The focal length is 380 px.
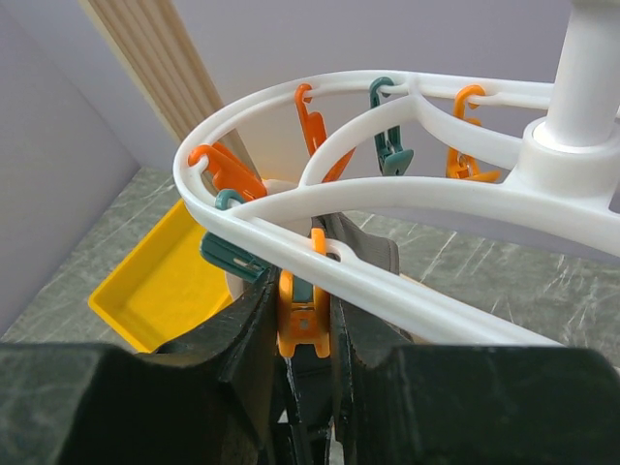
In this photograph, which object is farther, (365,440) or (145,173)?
(145,173)

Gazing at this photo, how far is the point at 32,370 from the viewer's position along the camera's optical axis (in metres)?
0.033

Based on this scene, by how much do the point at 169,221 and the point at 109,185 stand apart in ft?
0.955

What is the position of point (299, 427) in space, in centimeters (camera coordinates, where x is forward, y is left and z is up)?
(23.7, 1.1, -12.3)

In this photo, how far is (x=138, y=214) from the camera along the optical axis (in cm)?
86.8

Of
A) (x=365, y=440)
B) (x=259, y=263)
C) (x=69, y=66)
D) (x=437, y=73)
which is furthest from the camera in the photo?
(x=69, y=66)

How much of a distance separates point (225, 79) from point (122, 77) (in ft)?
0.820

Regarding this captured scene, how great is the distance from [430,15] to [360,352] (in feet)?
1.389

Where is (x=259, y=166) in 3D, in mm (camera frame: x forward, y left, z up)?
(751, 115, 128)

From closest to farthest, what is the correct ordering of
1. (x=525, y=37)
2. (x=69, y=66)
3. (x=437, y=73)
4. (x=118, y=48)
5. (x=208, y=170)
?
(x=208, y=170), (x=118, y=48), (x=525, y=37), (x=437, y=73), (x=69, y=66)

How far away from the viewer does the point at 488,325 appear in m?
0.086

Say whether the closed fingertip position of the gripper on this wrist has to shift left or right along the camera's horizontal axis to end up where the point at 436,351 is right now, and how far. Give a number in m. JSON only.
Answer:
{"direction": "right", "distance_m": 0.016}

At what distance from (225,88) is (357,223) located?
1.067 feet

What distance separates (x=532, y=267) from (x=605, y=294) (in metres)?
0.098

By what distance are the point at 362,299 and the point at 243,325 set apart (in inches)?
1.28

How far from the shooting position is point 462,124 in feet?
0.472

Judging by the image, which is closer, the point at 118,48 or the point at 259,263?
the point at 259,263

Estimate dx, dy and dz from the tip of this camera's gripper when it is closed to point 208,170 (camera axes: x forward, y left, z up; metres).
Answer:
(0.020, 0.043, 0.045)

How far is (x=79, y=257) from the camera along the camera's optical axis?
0.836 metres

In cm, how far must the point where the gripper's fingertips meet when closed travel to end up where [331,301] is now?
3.3

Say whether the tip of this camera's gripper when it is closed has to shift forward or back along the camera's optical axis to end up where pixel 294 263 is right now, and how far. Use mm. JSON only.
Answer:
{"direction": "back", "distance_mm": 36}

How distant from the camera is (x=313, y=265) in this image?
0.110 metres

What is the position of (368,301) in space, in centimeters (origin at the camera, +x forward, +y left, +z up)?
(10.1, -1.4, -1.9)

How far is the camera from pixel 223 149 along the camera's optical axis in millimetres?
180

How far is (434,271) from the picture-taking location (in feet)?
2.024

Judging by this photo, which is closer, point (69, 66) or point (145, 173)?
point (69, 66)

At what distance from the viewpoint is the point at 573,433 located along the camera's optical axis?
29 mm
